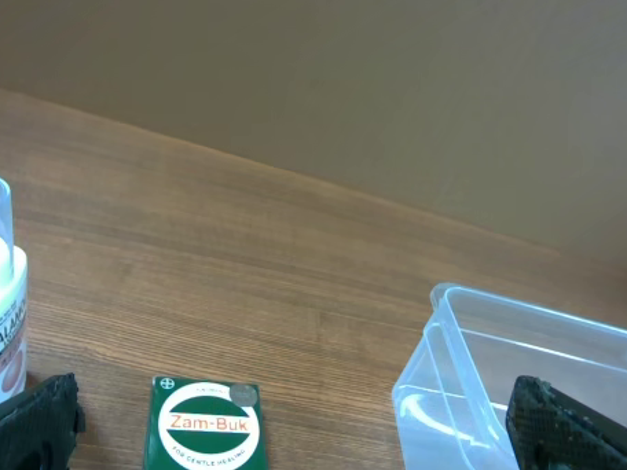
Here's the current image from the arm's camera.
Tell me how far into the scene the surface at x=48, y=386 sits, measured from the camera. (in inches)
3.3 inches from the camera.
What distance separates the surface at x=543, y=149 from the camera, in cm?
Maybe 61.2 centimeters.
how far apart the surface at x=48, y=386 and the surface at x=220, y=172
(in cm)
Roughly 48.5 centimeters in a straight line.
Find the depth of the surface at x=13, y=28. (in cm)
The surface at x=13, y=28 sits about 51.4 centimeters away.
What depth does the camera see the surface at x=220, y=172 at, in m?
Depth: 0.552 meters.
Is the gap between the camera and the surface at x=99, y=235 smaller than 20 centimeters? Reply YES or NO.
NO
